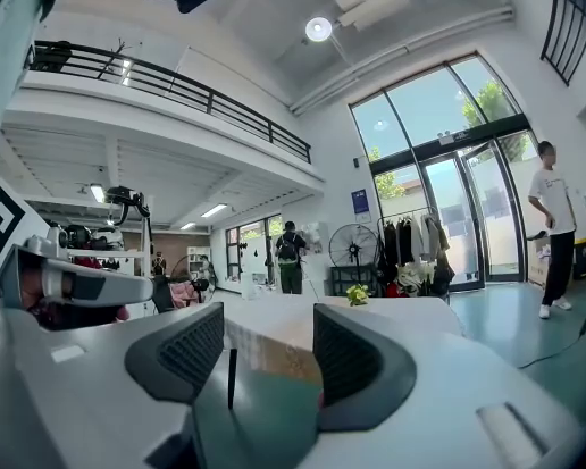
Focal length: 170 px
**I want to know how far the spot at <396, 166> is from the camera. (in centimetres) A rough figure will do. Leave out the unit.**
300

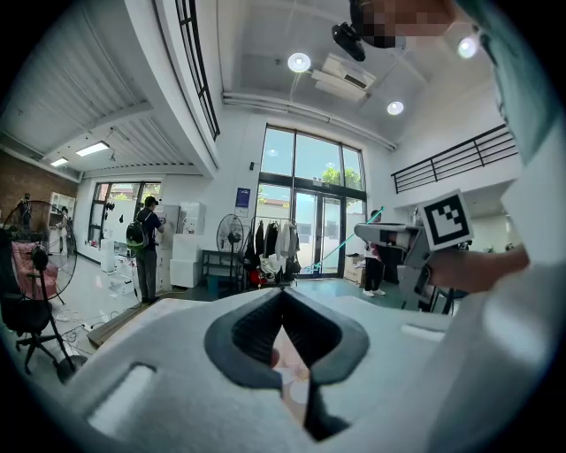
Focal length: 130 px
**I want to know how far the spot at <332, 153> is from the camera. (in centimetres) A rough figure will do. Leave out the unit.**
387

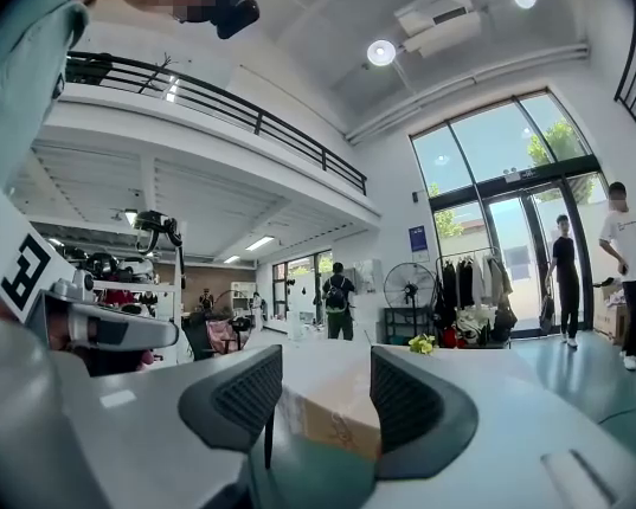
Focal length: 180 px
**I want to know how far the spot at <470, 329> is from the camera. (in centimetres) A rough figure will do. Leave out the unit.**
195

